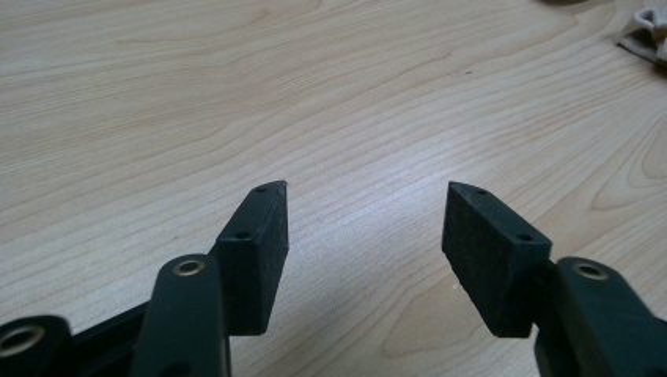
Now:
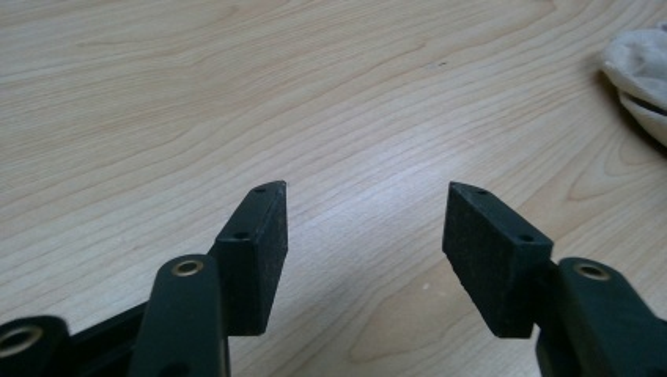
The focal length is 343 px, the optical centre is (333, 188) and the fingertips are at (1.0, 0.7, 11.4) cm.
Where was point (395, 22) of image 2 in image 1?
[422, 31]
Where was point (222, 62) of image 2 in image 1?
[255, 62]
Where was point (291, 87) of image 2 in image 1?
[322, 89]
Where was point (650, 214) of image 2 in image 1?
out of view
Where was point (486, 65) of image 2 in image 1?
[511, 75]
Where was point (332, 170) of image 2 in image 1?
[363, 171]
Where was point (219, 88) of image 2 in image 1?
[253, 88]
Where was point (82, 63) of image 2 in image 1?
[121, 59]
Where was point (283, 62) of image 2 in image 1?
[314, 65]
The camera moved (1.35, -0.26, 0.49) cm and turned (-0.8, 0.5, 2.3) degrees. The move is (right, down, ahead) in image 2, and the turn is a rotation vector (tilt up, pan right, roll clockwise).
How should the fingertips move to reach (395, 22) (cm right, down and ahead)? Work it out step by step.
Same point in image 1: (422, 31)
Lens distortion: small
Corrected for the turn = (422, 31) rotated by (0.8, -0.5, -2.3) degrees = (413, 22)
Shift in x = 413 - 395 = 18 px
Pixels from centre = 413 - 333 = 80 px
Depth = (focal length * move right - pixels from centre * move ahead) / shift = (343 * 1.35 - 80 * 0.49) / 18 = (463.05 - 39.2) / 18 = 423.85 / 18 = 23.5 cm
Right of the camera = (x - centre x) * depth / focal length = (395 - 333) * 23.5 / 343 = 4.2 cm
Down from the camera = (y - centre y) * depth / focal length = (22 - 188) * 23.5 / 343 = -11.4 cm
Offset = (right, down, depth) - fingertips = (4.2, -11.4, 23.5) - (1.0, 0.7, 11.4) = (3.2, -12.1, 12.1) cm
Is that point where the fingertips would close? no
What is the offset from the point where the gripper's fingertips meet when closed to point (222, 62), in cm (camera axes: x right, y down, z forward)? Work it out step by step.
Same point in image 1: (255, 62)
Lens distortion: small
Corrected for the turn = (255, 62) rotated by (0.8, -0.5, -2.3) degrees = (246, 60)
Shift in x = 246 - 222 = 24 px
Pixels from centre = 246 - 333 = -87 px
Depth = (focal length * move right - pixels from centre * move ahead) / shift = (343 * 1.35 - (-87) * 0.49) / 24 = (463.05 - (-42.63)) / 24 = 505.68 / 24 = 21.1 cm
Right of the camera ~ -6.9 cm
Down from the camera ~ -7.9 cm
Offset = (right, down, depth) - fingertips = (-6.9, -7.9, 21.1) - (1.0, 0.7, 11.4) = (-7.9, -8.6, 9.7) cm
Is that point where the fingertips would close? no
